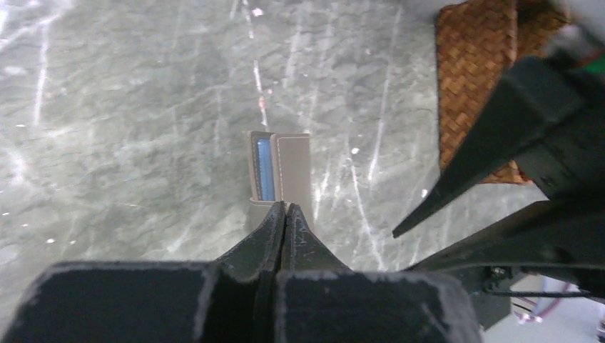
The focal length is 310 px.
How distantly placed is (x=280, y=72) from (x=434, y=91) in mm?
187

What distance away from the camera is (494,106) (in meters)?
0.11

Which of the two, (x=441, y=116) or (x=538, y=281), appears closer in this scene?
(x=441, y=116)

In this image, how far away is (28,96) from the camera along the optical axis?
174 millimetres

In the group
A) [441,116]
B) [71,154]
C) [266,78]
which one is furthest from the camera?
[441,116]

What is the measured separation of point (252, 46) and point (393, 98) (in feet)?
0.49

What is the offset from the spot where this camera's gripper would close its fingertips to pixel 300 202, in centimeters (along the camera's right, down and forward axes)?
(0.5, 0.6, 10.0)

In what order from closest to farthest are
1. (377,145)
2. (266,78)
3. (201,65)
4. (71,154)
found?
(71,154) → (201,65) → (266,78) → (377,145)

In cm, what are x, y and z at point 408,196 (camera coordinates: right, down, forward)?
(11.2, 2.4, 32.4)

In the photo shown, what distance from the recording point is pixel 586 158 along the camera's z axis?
10.8 cm

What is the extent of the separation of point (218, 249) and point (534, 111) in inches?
8.11

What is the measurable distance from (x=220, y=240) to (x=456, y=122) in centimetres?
26.1

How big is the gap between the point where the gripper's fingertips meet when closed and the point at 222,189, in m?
0.10

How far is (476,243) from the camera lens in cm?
14.4

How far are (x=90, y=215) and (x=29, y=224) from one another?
0.098 ft

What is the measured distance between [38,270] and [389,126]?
0.29 metres

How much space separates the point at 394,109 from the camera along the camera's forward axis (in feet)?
1.01

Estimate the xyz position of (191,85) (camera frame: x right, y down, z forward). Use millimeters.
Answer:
(-78, -62, 216)

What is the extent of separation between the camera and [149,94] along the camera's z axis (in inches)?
8.02

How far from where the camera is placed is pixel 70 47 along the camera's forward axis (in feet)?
0.60

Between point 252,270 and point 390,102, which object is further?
point 390,102

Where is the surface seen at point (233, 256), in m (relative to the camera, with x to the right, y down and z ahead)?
(-0.019, 0.022, 0.084)

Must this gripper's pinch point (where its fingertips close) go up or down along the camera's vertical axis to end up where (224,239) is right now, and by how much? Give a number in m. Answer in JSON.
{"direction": "down", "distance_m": 0.032}

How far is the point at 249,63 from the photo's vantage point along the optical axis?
0.773ft

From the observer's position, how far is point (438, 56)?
33.2 centimetres

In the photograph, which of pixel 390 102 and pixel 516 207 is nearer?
pixel 390 102

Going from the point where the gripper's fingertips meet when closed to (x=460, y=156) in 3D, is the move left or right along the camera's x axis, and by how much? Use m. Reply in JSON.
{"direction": "right", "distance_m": 0.076}
